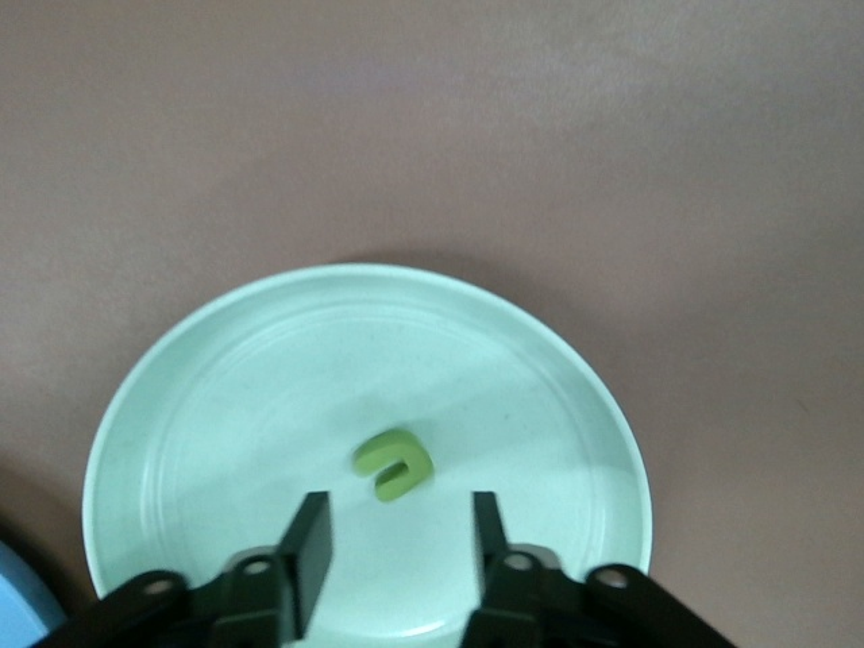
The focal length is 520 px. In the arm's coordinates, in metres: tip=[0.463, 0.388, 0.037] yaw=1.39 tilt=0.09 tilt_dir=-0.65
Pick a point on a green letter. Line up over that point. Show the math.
Green letter: pixel (394, 463)
Going straight down, the gripper lands at: (406, 481)
Error right in the picture ≈ -0.005 m
Error up in the picture ≈ 0.002 m
Picture right, in the arm's axes = (cos(yaw), sin(yaw)) = (cos(1.39), sin(1.39)) = (0.180, 0.984)
Picture up, in the arm's axes = (-sin(yaw), cos(yaw)) = (-0.984, 0.180)
Move = error right × picture right + error up × picture up = -0.005 × (0.180, 0.984) + 0.002 × (-0.984, 0.180) = (-0.003, -0.005) m
New position = tip + move = (0.463, 0.388) + (-0.003, -0.005) = (0.460, 0.383) m
Length of the move = √((-0.003)² + (-0.005)²) = 0.006 m
Lined up before the move (within 0.02 m)? 0.006 < 0.02, so yes
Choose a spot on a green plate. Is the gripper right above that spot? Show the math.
Green plate: pixel (203, 432)
Going straight down, the gripper lands at: (406, 481)
Error right in the picture ≈ -0.077 m
Error up in the picture ≈ 0.014 m
Picture right, in the arm's axes = (cos(yaw), sin(yaw)) = (cos(1.39), sin(1.39)) = (0.180, 0.984)
Picture up, in the arm's axes = (-sin(yaw), cos(yaw)) = (-0.984, 0.180)
Move = error right × picture right + error up × picture up = -0.077 × (0.180, 0.984) + 0.014 × (-0.984, 0.180) = (-0.028, -0.073) m
New position = tip + move = (0.463, 0.388) + (-0.028, -0.073) = (0.435, 0.315) m
Length of the move = √((-0.028)² + (-0.073)²) = 0.078 m
Lined up (within 0.02 m)? 0.078 ≥ 0.02, so no
